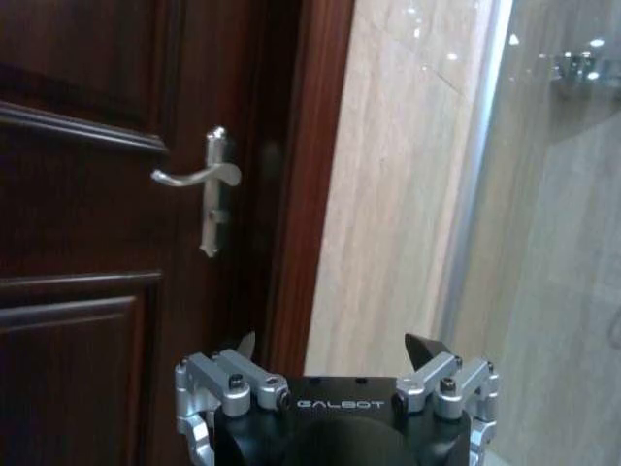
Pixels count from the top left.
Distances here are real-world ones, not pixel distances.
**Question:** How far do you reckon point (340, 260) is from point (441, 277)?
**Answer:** 16.4 in.

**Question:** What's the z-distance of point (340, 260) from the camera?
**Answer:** 22.8 in.

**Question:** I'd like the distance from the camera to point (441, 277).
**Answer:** 34.0 in.

